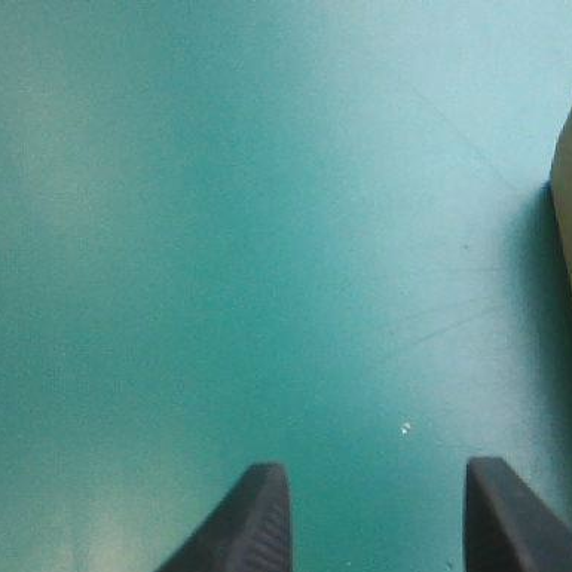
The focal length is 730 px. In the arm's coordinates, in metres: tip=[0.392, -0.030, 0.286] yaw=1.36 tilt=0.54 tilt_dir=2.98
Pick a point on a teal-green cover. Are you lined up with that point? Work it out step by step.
Teal-green cover: pixel (122, 223)
Spot straight below the gripper: (389, 472)
Gap right in the image ≈ -0.124 m
Gap up in the image ≈ 0.122 m
Image right, in the arm's axes = (cos(yaw), sin(yaw)) = (cos(1.36), sin(1.36)) = (0.209, 0.978)
Image up, in the arm's axes = (-sin(yaw), cos(yaw)) = (-0.978, 0.209)
Move = gap right * image right + gap up * image up = -0.124 * (0.209, 0.978) + 0.122 * (-0.978, 0.209) = (-0.145, -0.096) m
New position = tip + move = (0.392, -0.030) + (-0.145, -0.096) = (0.247, -0.126) m
Length of the move = sqrt((-0.145)^2 + (-0.096)^2) = 0.174 m
Lined up (within 0.02 m)? 0.174 >= 0.02, so no
